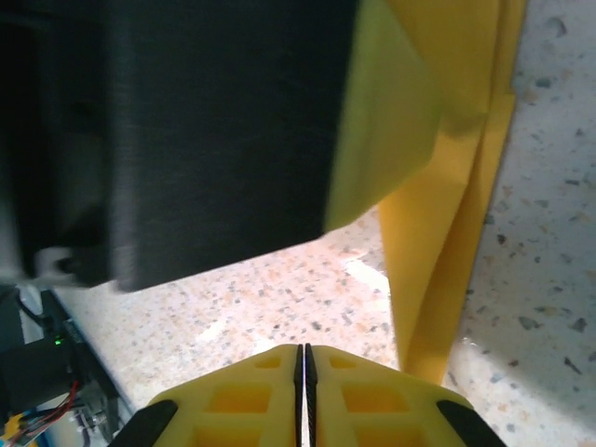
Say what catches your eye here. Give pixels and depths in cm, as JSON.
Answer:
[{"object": "folded paper", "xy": [447, 233], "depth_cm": 9.5}]

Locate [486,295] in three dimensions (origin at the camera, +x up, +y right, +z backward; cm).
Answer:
(-1.7, 4.8, -9.3)

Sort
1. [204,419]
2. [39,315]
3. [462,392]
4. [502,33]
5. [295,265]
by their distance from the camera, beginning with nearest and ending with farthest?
[204,419] → [502,33] → [462,392] → [295,265] → [39,315]

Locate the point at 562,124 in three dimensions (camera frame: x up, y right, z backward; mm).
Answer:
(22, 55, -76)

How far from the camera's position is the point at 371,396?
70mm

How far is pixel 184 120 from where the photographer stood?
0.163ft

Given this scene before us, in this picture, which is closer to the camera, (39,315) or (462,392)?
(462,392)

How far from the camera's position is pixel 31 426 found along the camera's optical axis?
0.356 m

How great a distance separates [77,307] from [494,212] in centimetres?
40.6

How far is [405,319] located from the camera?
0.108 m

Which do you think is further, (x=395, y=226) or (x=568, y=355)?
(x=395, y=226)

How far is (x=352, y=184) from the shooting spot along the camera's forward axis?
5.8cm

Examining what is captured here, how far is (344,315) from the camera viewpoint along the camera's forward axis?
0.415 ft

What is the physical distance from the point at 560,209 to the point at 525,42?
1.44 inches

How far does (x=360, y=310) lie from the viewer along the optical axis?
0.121m

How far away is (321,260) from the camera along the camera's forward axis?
0.129 m

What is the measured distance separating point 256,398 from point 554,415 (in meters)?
0.073
